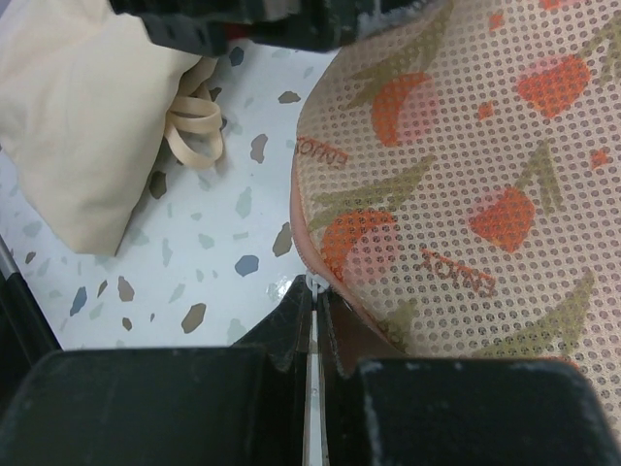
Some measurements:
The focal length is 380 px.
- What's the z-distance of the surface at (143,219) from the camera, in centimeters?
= 25.7
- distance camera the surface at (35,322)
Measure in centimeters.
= 27.2
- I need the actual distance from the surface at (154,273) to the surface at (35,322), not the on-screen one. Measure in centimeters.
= 11.1
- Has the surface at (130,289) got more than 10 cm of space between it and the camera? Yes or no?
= Yes
